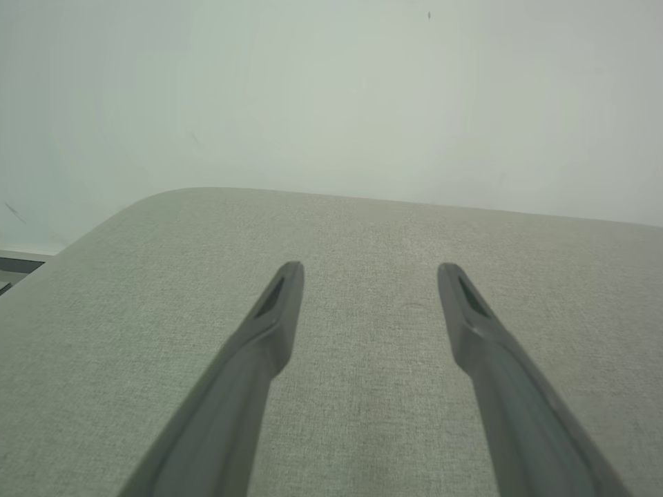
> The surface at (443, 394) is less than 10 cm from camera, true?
No
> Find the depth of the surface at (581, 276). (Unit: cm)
Around 30.3 cm
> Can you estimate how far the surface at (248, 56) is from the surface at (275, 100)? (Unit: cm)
Around 7.9 cm
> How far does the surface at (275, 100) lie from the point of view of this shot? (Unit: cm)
Around 60.4 cm
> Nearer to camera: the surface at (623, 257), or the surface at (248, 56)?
The surface at (623, 257)
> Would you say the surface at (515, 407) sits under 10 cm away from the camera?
Yes
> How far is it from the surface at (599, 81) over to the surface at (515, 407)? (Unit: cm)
Around 69.5 cm
